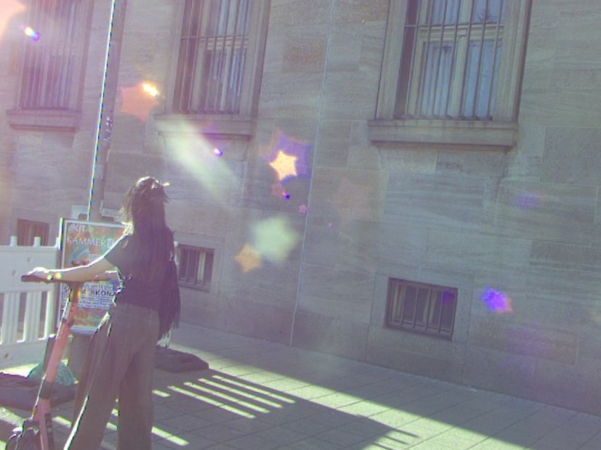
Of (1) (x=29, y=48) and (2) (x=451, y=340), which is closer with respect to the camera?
(2) (x=451, y=340)

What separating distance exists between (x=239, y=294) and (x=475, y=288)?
308 centimetres

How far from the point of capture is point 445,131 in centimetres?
734

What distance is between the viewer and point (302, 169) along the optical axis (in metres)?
8.50

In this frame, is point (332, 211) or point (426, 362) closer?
point (426, 362)

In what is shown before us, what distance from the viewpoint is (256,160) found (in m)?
8.91

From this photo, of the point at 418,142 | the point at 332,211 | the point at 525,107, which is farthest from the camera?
the point at 332,211

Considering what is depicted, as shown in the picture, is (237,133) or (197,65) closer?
(237,133)

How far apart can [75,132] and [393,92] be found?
17.4 ft

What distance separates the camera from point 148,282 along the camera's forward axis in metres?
3.93

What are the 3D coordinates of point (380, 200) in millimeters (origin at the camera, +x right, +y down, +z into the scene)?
(890, -255, 7835)

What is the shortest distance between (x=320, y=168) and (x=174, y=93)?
2.53 m

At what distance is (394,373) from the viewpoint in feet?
24.4

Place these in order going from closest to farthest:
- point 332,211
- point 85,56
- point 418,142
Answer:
1. point 418,142
2. point 332,211
3. point 85,56

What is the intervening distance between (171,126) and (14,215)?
141 inches

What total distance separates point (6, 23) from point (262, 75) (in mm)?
5537

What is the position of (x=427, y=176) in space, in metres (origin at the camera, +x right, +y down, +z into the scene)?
(1.36, -0.49, 7.55)

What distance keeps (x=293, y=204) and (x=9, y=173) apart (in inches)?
222

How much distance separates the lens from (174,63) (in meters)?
9.84

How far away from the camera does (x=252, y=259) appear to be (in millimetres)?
8849

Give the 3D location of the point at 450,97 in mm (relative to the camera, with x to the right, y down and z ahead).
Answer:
(1583, -1285, 7473)

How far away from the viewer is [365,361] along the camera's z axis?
7773 millimetres

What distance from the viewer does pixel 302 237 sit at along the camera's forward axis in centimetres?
842
